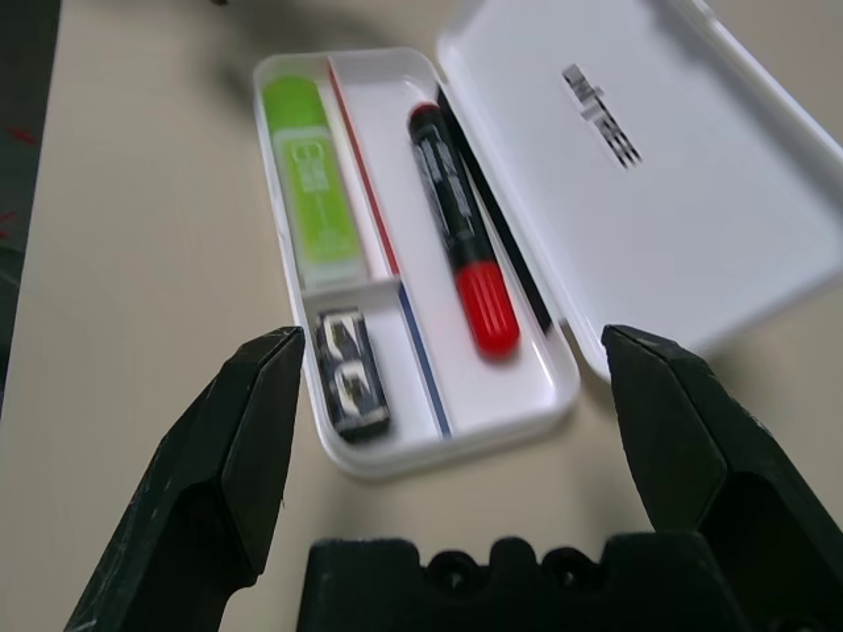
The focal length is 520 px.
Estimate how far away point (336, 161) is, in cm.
21.5
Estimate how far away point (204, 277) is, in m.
0.187
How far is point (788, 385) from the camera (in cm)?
19.0
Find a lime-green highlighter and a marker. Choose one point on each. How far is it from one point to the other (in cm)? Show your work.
Lime-green highlighter: pixel (326, 240), depth ≈ 18.9 cm
Marker: pixel (481, 289), depth ≈ 18.1 cm
Difference in the image plane ≈ 5.8 cm
Depth difference = 18.9 − 18.1 = 0.8 cm
Total distance = √(difference in the image plane² + depth difference²) = √(5.8² + 0.8²) = 5.9 cm
